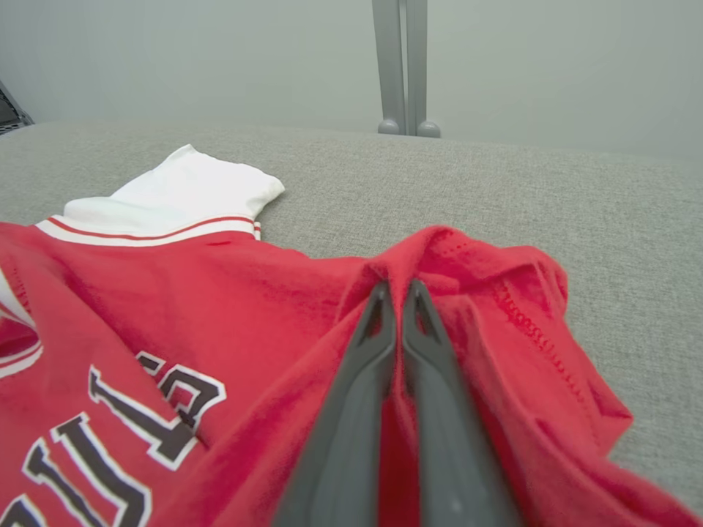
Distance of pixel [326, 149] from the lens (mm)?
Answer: 314 mm.
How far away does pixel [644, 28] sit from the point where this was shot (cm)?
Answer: 39.9 cm.
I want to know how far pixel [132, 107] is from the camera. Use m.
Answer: 0.810 m.
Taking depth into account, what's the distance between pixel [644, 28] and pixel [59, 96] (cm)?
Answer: 114.0 cm.
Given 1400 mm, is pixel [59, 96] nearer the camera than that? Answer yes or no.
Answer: Yes.
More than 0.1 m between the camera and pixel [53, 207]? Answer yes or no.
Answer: Yes.
